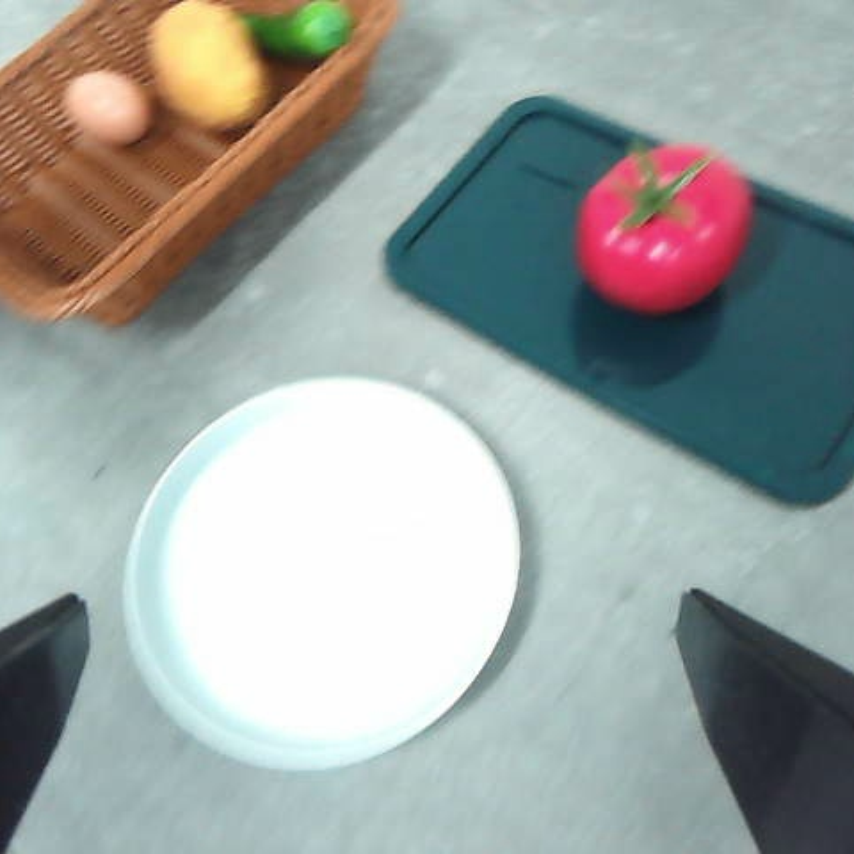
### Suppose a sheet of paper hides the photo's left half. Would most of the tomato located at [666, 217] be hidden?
No

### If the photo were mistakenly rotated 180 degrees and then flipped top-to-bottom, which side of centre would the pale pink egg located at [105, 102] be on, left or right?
Right

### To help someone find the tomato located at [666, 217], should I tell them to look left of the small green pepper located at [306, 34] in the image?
No

